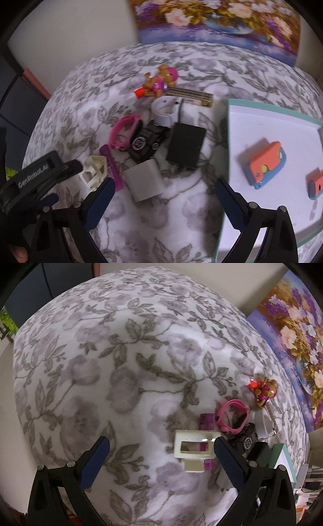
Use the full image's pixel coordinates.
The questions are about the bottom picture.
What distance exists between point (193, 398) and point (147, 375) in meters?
0.072

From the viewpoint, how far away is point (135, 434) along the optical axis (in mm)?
147

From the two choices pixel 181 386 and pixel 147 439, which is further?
pixel 181 386

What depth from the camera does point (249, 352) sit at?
0.231 meters

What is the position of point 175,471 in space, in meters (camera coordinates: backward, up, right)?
(-0.143, -0.090, 0.019)

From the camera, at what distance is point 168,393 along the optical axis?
0.546 feet

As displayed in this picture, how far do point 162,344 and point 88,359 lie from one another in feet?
0.389

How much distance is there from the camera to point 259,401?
0.186m

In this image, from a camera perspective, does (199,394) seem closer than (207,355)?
Yes

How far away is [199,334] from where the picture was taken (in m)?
0.195

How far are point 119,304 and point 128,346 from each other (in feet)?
0.436

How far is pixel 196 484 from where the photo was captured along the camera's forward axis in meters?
0.142

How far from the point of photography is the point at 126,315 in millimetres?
191

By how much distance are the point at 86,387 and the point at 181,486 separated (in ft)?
0.614

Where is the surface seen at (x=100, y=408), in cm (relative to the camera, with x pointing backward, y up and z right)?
(-14.6, -0.8, -7.7)

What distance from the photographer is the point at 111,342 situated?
0.170 metres
